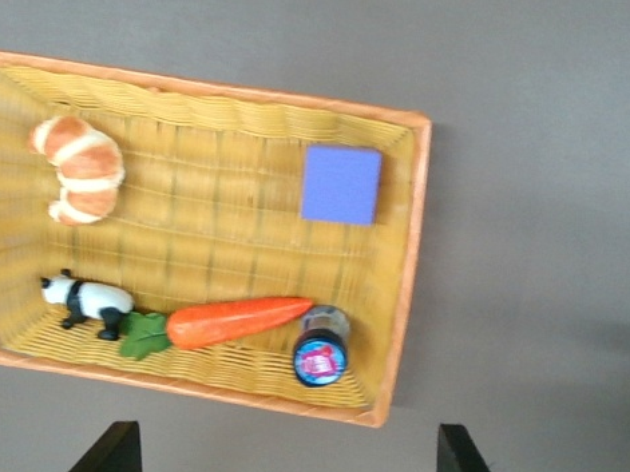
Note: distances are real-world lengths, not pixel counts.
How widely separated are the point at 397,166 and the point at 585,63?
19.4 cm

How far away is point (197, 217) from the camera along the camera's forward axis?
51.0cm

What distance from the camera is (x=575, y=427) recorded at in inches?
20.88

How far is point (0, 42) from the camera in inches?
19.50

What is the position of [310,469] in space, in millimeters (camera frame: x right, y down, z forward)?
(-4, 259, 562)

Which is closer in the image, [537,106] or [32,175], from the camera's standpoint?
[537,106]

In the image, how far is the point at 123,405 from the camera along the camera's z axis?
0.56m

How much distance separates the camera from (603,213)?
1.595 feet

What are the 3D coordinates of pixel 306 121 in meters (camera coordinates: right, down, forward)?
(-0.007, -0.099, 0.451)

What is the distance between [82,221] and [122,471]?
0.39 meters

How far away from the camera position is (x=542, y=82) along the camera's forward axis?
0.47 meters

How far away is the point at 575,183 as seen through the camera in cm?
48.3

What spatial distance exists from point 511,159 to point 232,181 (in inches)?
10.39

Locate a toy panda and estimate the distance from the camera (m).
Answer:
[88,302], 0.501 m

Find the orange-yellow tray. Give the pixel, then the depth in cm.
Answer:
(412,268), 43.9 cm

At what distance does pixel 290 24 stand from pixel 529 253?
0.31 meters

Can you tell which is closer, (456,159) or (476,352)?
(456,159)

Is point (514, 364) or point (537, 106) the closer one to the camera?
point (537, 106)

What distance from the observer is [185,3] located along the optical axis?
477 mm
